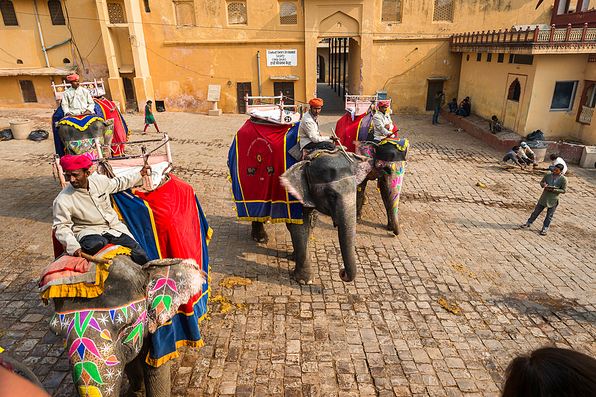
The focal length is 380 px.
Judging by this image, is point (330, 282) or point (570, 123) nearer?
point (330, 282)

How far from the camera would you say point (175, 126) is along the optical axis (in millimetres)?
19578

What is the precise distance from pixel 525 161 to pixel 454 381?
420 inches

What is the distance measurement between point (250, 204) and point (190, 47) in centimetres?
1858

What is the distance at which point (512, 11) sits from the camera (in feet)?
69.6

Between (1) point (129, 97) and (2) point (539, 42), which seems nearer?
(2) point (539, 42)

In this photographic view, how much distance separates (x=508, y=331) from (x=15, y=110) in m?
27.7

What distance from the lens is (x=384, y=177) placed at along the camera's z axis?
26.1 feet

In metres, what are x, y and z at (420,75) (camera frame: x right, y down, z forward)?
(7.29, -7.33, 22.53)

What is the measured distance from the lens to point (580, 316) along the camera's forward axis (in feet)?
18.3

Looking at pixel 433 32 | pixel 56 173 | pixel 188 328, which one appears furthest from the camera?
pixel 433 32

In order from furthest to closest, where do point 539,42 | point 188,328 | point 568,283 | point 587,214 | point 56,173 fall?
point 539,42
point 587,214
point 56,173
point 568,283
point 188,328

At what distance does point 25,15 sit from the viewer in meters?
22.3

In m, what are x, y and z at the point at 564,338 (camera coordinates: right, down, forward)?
(3.62, 1.91, 5.14)

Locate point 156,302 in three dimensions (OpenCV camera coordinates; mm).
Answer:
(-1194, 877, 3191)

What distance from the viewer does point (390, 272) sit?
6727 millimetres

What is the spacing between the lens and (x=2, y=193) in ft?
33.1

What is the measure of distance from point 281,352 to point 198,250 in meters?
1.76

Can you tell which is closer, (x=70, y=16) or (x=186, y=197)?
(x=186, y=197)

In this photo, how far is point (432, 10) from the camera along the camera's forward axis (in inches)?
838

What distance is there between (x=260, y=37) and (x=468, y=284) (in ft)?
64.9

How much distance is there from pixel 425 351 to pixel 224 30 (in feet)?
70.6

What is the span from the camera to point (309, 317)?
18.4 feet
